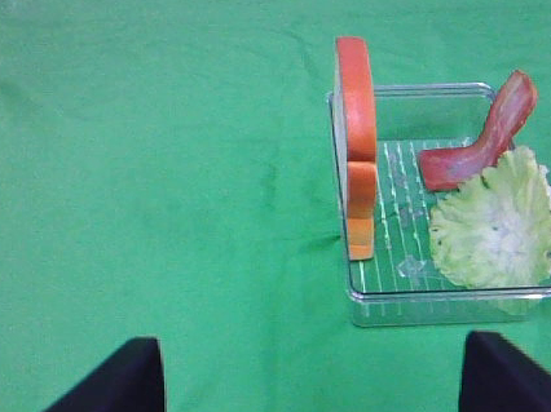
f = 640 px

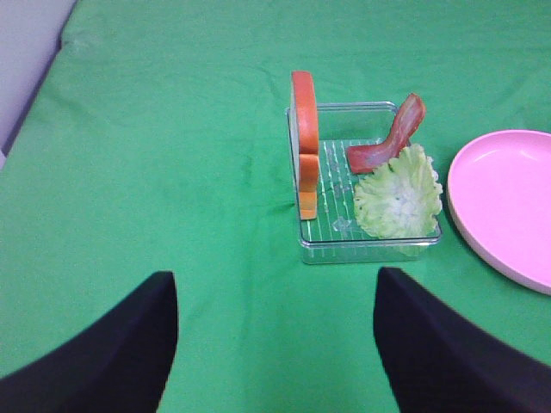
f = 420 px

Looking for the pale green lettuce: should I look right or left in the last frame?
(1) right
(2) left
(1) right
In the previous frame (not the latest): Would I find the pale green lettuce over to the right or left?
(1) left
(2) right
(2) right
